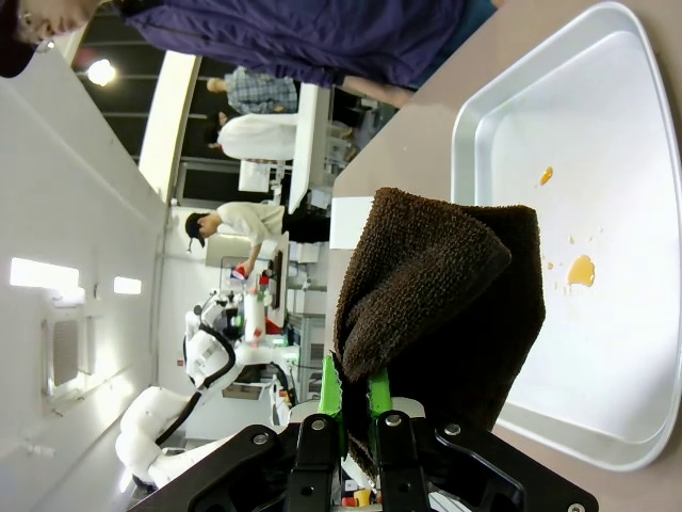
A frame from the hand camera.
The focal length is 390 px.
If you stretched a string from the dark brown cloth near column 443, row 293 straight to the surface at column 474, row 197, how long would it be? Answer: 0.36m
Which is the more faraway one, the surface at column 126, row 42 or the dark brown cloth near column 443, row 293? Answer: the surface at column 126, row 42
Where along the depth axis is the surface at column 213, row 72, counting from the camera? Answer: 6.16m
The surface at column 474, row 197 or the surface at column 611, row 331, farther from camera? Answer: the surface at column 474, row 197
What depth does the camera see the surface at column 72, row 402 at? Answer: 2.55m
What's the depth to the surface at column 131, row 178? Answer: 4.05m
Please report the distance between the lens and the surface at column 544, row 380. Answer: 0.32m
